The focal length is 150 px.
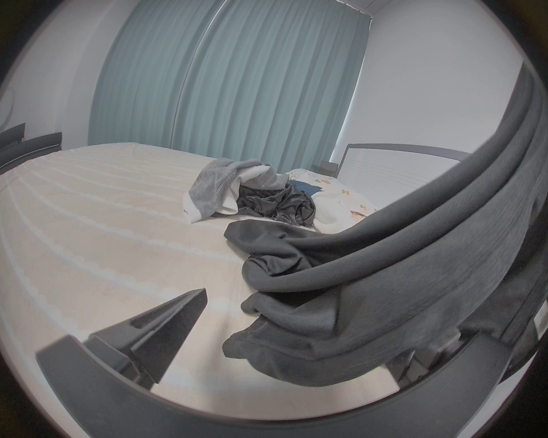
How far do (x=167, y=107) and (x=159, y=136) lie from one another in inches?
12.96

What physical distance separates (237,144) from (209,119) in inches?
15.53

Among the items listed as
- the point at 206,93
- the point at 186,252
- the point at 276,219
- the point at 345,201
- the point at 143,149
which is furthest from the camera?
the point at 206,93

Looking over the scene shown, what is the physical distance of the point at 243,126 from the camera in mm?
1308

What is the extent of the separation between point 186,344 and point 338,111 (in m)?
1.89

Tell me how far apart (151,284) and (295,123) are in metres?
1.65

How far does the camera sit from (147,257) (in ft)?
0.51

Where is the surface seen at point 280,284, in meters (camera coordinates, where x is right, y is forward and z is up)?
(0.007, 0.134, -0.063)

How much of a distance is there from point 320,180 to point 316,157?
38.78 inches

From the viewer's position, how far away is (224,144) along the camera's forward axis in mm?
1374

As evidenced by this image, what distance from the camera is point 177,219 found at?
24.6 centimetres

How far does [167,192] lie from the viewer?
32.5 cm

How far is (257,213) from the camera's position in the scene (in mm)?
362

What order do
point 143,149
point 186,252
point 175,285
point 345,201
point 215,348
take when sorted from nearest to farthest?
point 215,348 → point 175,285 → point 186,252 → point 345,201 → point 143,149

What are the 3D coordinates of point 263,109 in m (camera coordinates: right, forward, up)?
(-0.100, 1.247, 1.069)

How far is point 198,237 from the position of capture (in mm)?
227

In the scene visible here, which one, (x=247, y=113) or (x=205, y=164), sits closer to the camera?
(x=205, y=164)

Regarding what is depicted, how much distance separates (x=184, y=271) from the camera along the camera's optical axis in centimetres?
16.0

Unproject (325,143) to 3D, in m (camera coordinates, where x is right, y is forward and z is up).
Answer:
(0.564, 1.460, 0.818)

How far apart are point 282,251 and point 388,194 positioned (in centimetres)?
76.9

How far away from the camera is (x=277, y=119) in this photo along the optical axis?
1300mm

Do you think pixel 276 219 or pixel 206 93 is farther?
pixel 206 93

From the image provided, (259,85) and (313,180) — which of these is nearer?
(313,180)
